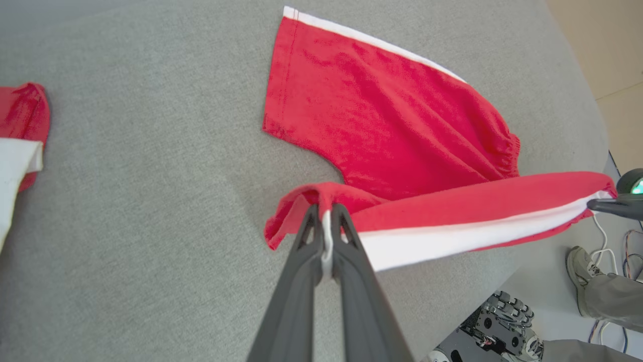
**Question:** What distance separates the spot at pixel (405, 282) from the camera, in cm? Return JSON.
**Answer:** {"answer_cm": 25.6}

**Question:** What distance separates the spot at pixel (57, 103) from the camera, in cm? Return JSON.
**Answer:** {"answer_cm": 19.3}

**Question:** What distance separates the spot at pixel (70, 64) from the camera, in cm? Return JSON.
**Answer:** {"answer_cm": 20.4}

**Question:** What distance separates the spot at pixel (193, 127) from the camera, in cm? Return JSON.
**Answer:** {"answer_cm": 21.7}

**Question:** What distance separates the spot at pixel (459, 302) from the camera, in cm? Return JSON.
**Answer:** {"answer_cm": 27.5}

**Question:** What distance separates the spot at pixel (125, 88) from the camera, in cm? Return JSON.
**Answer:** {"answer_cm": 21.1}

